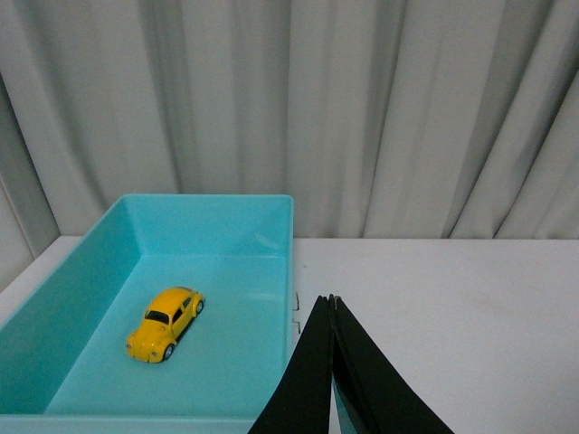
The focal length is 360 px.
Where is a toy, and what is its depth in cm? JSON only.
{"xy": [169, 314], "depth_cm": 39.2}
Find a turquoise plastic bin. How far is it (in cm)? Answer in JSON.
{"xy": [69, 379], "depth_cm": 36.5}
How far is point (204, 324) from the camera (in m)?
0.431
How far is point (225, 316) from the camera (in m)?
0.442
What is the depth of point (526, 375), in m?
0.386
